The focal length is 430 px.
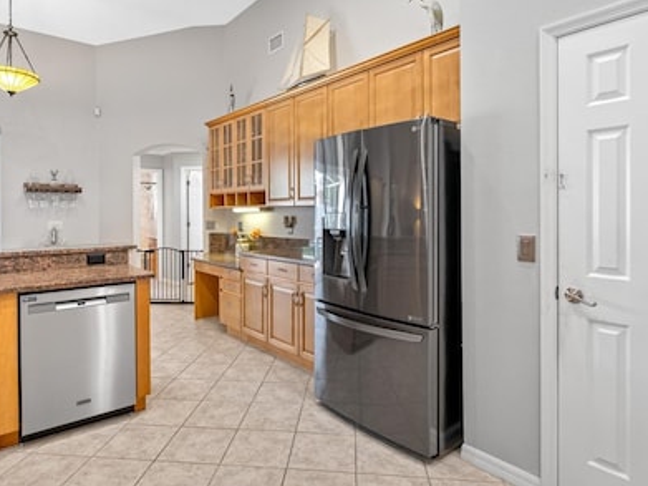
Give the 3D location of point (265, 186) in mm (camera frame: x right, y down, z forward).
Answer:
(-623, -614, 4523)

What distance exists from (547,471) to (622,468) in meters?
0.32

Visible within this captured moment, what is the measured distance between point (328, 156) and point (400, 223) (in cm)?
75

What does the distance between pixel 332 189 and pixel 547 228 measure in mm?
1305

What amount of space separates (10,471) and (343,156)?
2.52 metres

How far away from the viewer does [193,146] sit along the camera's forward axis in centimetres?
590

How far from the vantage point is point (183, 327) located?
17.0 feet

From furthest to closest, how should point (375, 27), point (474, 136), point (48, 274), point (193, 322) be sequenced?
point (193, 322), point (375, 27), point (48, 274), point (474, 136)

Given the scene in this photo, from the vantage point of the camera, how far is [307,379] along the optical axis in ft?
12.0

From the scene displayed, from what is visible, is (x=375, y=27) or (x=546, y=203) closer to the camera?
(x=546, y=203)

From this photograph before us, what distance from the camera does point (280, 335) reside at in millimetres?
4012

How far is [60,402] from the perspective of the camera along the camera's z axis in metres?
2.63

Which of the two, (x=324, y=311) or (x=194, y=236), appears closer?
(x=324, y=311)

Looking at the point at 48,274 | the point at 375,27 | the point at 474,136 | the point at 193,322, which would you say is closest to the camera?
the point at 474,136

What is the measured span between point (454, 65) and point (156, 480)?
2866mm

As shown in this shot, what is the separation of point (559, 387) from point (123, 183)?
585cm

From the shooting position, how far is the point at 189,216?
8.09m

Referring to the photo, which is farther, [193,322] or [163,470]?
[193,322]

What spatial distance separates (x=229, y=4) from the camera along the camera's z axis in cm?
497

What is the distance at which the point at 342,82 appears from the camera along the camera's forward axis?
3.48m

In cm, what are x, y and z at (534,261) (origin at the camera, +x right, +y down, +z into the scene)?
(100, 7, 215)

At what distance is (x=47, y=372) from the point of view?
2554 millimetres

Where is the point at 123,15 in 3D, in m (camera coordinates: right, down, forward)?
(-2.51, -2.85, 5.06)
